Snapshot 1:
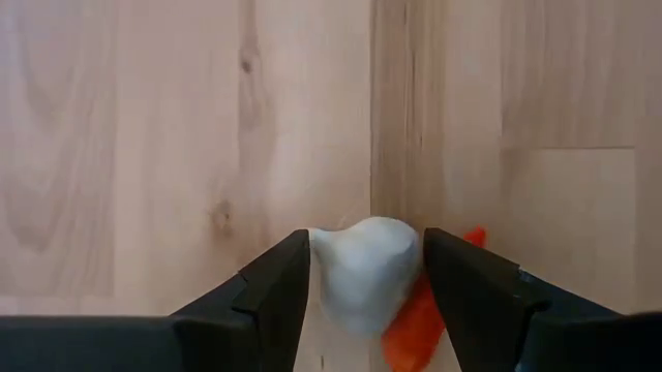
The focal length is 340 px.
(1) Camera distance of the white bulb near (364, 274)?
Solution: 0.106 m
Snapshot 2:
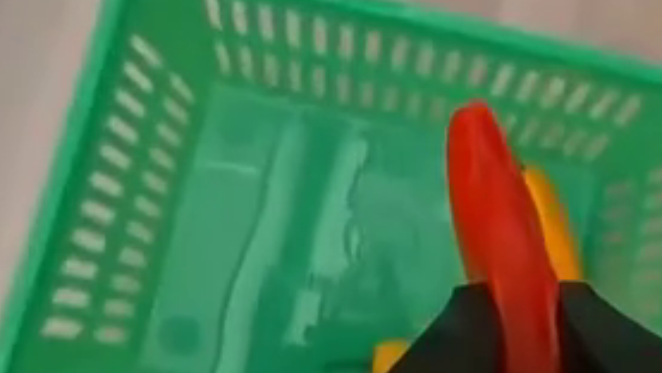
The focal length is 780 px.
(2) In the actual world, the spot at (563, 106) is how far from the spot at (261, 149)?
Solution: 0.090 m
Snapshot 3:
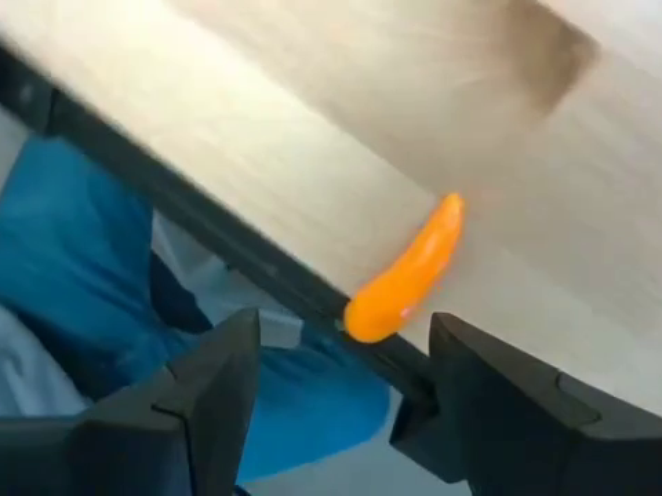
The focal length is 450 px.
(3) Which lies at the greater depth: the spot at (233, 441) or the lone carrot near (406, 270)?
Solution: The lone carrot near (406, 270)
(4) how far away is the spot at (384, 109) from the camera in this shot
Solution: 0.115 m
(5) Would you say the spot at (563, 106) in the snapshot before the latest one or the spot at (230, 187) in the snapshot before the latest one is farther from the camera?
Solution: The spot at (230, 187) in the snapshot before the latest one
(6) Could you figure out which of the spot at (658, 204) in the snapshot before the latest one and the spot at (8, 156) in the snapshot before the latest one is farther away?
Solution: The spot at (8, 156) in the snapshot before the latest one
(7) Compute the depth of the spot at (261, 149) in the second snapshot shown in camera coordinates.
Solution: 0.238 m
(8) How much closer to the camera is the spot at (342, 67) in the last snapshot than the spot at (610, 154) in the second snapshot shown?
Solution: 0.105 m
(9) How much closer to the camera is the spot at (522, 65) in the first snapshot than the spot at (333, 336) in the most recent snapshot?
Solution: 0.033 m
